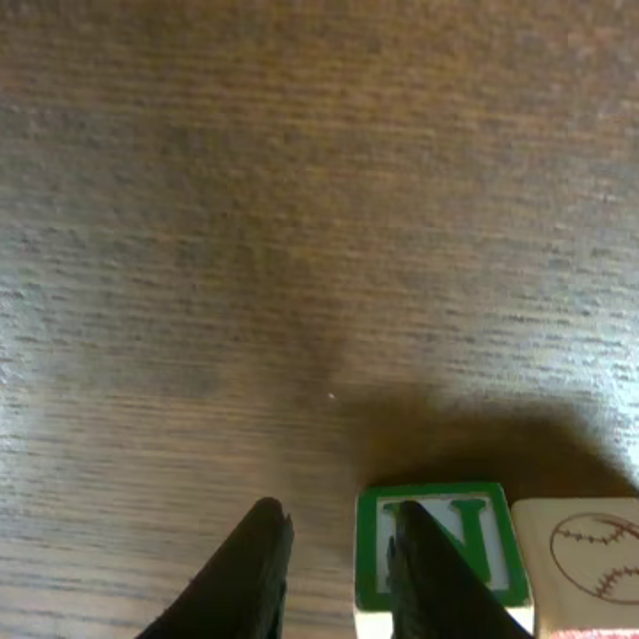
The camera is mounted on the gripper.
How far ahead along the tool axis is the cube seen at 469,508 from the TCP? ~14 millimetres
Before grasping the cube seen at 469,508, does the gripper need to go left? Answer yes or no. no
